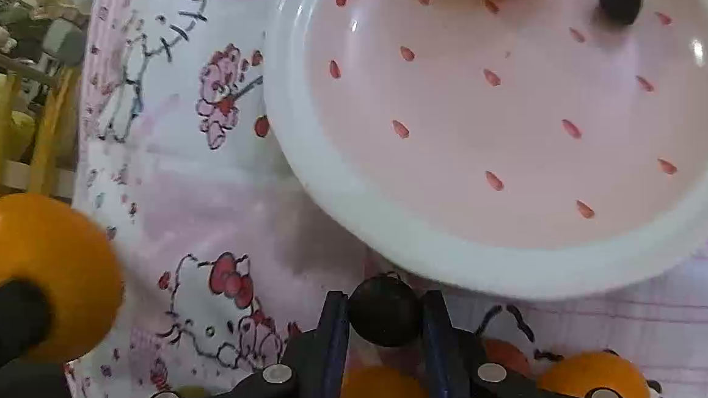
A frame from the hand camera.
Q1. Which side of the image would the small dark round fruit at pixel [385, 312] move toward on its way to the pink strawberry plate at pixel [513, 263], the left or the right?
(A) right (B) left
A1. A

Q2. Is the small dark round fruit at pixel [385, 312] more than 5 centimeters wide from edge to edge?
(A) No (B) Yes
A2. A

